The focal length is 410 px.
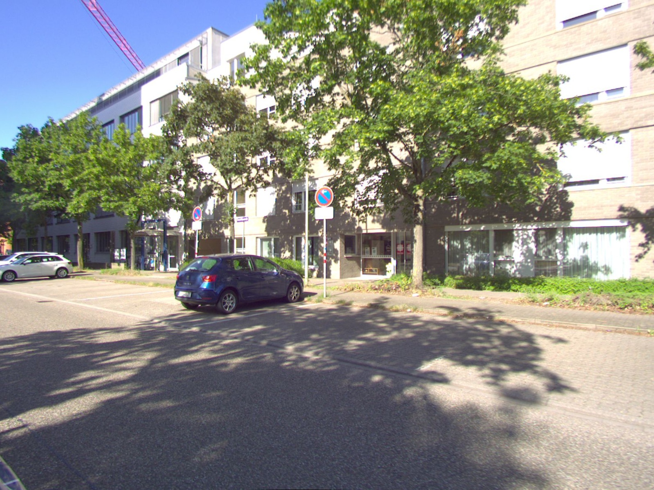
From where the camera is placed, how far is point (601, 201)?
571 inches

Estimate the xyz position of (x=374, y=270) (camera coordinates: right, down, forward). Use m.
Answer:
(2.67, 1.41, 23.33)

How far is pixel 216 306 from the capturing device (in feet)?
31.1

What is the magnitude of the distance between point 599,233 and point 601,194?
132 centimetres

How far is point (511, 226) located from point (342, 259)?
8.27 metres

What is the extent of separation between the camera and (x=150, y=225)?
1308 inches

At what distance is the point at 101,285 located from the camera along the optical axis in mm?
19385

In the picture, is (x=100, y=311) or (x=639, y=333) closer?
(x=639, y=333)

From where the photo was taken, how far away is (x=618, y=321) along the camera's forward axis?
7.90 m

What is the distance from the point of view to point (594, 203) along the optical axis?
1463 cm

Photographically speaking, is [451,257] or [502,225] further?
[451,257]

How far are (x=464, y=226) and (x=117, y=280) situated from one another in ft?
58.6

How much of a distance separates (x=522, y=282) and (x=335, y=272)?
32.5 ft

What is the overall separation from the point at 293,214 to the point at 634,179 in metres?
15.3

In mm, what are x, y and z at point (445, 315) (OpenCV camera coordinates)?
(2649, 1548, 9391)

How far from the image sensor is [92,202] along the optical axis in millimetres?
21298

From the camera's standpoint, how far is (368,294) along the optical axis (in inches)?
504

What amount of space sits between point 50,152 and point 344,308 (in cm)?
2672

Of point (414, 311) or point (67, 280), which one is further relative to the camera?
point (67, 280)

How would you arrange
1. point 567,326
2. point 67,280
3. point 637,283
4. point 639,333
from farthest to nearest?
point 67,280, point 637,283, point 567,326, point 639,333

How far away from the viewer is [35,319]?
9154 millimetres

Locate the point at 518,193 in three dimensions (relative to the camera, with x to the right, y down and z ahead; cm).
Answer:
(483, -127, 1064)

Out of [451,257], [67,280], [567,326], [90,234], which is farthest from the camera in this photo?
[90,234]
